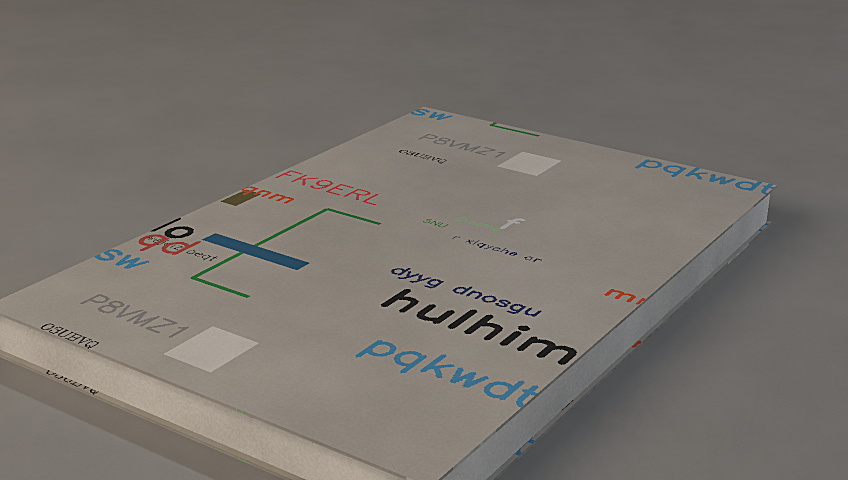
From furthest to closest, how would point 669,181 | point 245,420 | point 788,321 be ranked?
point 669,181 → point 788,321 → point 245,420

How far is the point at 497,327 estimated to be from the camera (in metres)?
0.372

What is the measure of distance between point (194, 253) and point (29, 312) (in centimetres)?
6.0

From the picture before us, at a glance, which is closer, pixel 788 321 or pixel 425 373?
pixel 425 373

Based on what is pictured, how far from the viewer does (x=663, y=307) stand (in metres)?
0.410

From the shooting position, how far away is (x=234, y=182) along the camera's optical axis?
20.41 inches

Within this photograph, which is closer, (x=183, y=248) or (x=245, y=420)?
(x=245, y=420)

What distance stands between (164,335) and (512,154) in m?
0.189

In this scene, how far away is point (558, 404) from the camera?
14.03 inches

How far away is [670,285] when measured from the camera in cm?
41.1

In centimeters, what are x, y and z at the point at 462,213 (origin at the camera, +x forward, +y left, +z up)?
(45.1, -1.4, 0.9)

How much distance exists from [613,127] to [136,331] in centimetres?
28.9

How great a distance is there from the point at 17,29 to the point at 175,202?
0.957ft

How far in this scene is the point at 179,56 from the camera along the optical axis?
2.249 ft

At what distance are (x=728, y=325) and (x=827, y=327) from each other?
32 mm

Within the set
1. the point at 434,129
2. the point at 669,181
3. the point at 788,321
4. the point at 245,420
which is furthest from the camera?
the point at 434,129

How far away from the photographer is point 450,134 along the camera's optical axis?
1.730 ft

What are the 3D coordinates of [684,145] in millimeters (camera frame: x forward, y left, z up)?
(566, -116, 42)

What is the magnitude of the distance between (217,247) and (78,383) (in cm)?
7.3

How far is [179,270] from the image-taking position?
1.329 feet

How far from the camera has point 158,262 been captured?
410 mm

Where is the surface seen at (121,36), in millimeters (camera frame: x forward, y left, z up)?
(721, 172, 116)
